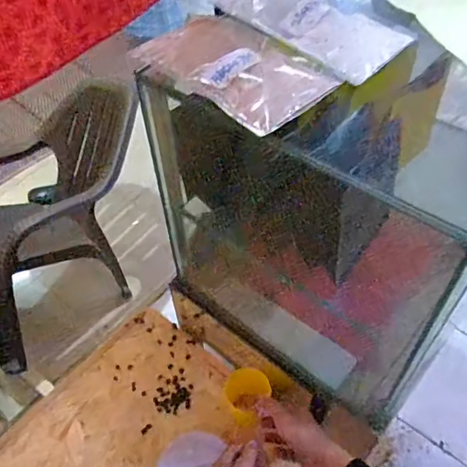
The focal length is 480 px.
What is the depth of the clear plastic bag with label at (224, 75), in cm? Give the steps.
Endpoints: (132, 52), (340, 84)
Physical size ~ 20.8 cm
Apparent size = sqrt((340 - 132)**2 + (84 - 52)**2) = 210 px
Depth = focal length * physical size / apparent size = 480 * 20.8 / 210 = 47.5 cm
